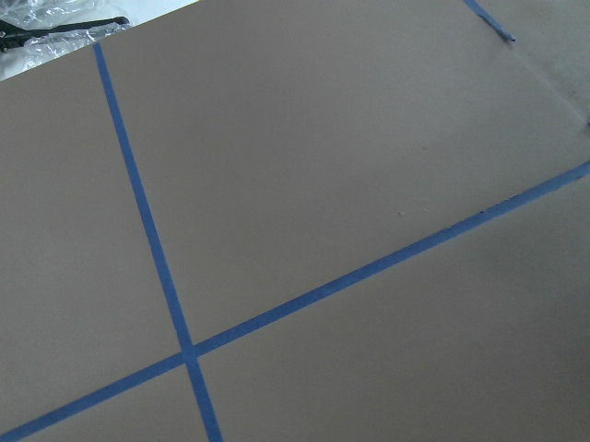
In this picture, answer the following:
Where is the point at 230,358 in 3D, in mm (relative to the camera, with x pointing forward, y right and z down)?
(335, -51, 106)

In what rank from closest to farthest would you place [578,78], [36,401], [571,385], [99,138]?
[571,385]
[36,401]
[578,78]
[99,138]

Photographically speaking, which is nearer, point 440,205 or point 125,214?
point 440,205

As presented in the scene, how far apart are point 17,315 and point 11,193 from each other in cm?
13.5

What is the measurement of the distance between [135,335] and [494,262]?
297 mm

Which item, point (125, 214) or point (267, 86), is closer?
point (125, 214)

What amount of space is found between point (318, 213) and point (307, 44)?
0.210 m

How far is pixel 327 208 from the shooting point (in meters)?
0.381

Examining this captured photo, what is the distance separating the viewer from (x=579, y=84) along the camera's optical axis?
1.317 ft

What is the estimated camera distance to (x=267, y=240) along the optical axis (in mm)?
375

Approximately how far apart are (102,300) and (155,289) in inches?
1.86

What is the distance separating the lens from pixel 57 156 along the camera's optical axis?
451 mm

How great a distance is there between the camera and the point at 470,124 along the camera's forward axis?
39.8cm

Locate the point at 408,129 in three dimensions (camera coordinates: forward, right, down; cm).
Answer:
(40.6, 10.7, -8.9)

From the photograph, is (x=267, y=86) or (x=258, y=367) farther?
(x=267, y=86)

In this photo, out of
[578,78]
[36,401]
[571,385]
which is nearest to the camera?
[571,385]

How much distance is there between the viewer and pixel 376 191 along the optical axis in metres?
0.381

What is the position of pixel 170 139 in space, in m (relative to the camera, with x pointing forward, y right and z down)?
(0.440, -0.129, -0.086)

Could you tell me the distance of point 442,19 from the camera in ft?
1.513

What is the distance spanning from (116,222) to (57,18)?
0.448m

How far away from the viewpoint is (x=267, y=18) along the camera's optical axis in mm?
499

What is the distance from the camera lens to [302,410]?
31.2 centimetres

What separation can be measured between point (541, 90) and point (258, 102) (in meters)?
0.274
